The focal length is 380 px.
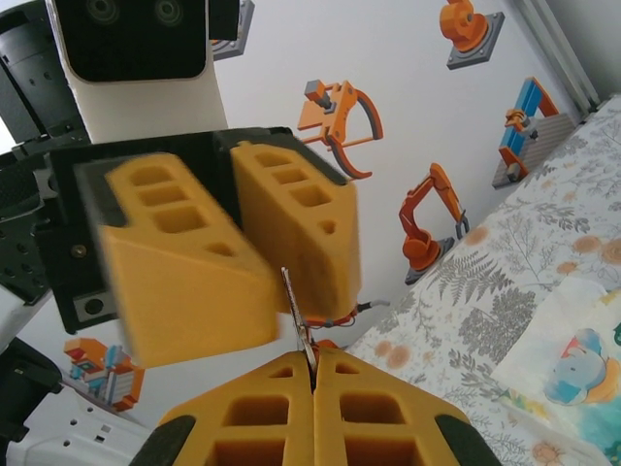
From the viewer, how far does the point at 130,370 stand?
681 millimetres

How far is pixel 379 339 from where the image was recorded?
0.625 metres

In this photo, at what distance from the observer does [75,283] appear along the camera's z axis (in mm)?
128

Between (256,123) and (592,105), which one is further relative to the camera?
(592,105)

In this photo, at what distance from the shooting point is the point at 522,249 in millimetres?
538

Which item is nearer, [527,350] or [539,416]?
[539,416]

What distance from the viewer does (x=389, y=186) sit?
0.687 metres

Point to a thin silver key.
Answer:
(294, 313)

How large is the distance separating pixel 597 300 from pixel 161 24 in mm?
396

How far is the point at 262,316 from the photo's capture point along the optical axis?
79 millimetres

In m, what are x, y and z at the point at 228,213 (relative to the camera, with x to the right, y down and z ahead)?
(-0.030, -0.007, 0.140)

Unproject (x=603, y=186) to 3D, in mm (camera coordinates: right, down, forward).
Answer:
(395, -61, 513)

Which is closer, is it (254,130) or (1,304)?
(254,130)

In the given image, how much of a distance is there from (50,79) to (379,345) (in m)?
0.558

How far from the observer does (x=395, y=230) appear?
710 millimetres

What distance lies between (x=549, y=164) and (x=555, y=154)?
0.025 meters

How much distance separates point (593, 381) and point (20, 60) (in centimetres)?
43.2

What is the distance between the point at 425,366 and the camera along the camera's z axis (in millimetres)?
515
